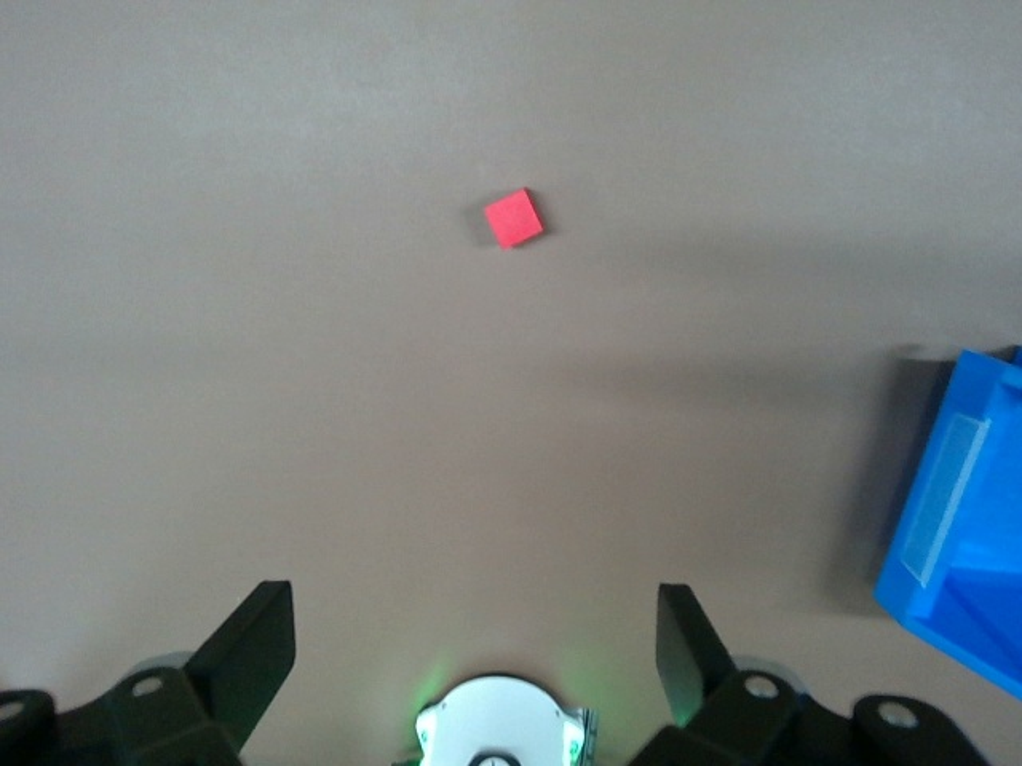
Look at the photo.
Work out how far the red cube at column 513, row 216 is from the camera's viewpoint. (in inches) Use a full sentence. From the lens, the red cube at column 513, row 216 is about 18.8 in away.
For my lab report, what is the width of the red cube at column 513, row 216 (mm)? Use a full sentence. Width-wise, the red cube at column 513, row 216 comes in at 37 mm.
